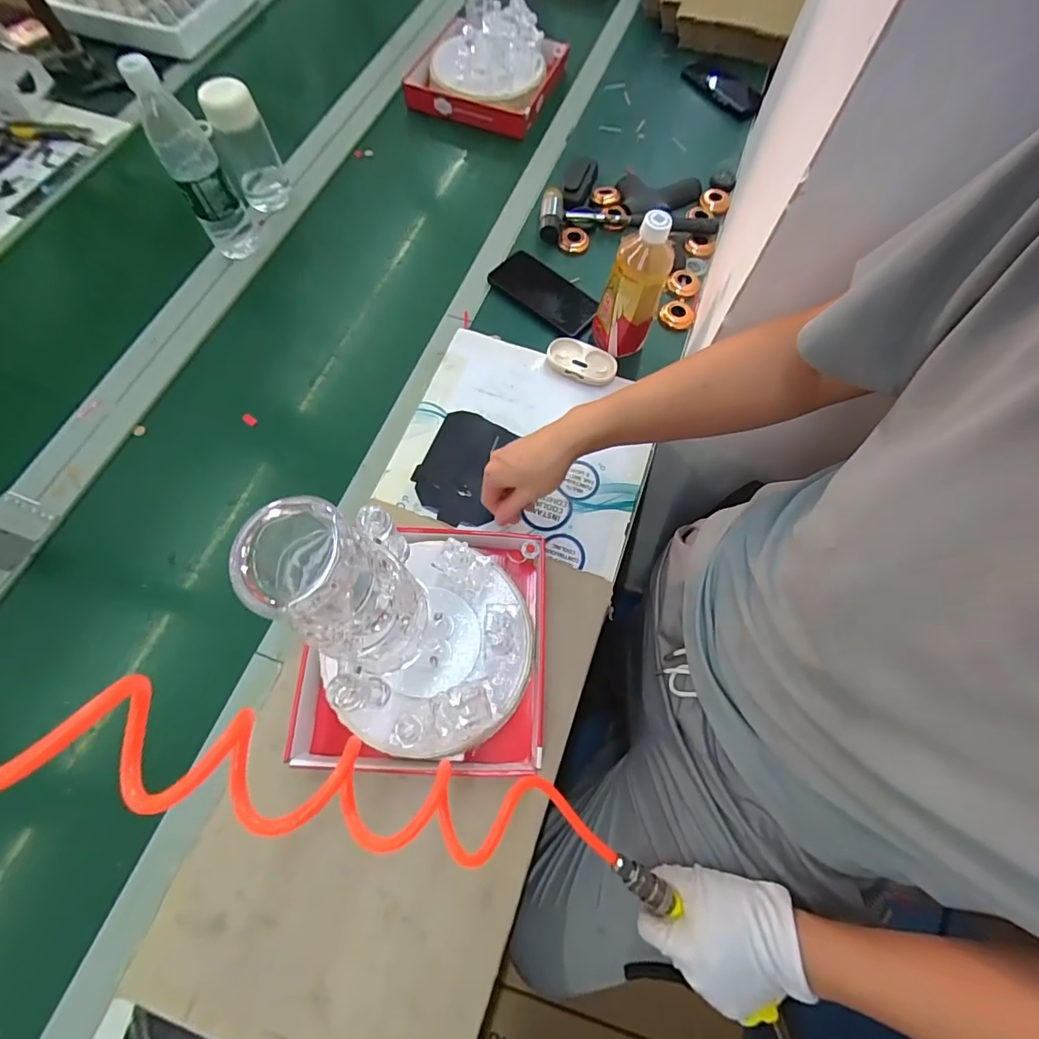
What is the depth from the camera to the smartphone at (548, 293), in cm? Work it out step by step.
Edge pixels: (500, 264), (590, 327)
Physical span across the view ≈ 16.2 cm
Span in the image = √((590 - 500)² + (327 - 264)²) = 110 px
Focal length ≈ 480 px
Depth = focal length × physical span / span in the image = 480 × 16.2 / 110 = 70.7 cm
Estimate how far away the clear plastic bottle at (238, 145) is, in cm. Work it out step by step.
Edge pixels: (214, 77), (276, 212)
Physical span across the view ≈ 22.0 cm
Span in the image = √((276 - 214)² + (212 - 77)²) = 149 px
Depth = focal length × physical span / span in the image = 480 × 22.0 / 149 = 70.9 cm
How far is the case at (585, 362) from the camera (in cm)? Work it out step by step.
Edge pixels: (547, 348), (615, 375)
Physical span across the view ≈ 10.0 cm
Span in the image = √((615 - 547)² + (375 - 348)²) = 73 px
Depth = focal length × physical span / span in the image = 480 × 10.0 / 73 = 65.8 cm
